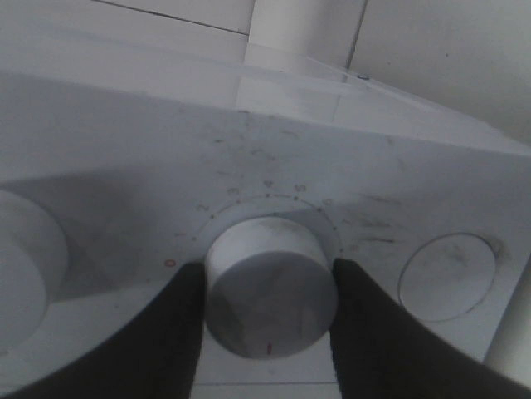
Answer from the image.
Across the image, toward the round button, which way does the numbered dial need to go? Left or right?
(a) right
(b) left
(a)
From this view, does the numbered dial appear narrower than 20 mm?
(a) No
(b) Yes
(a)
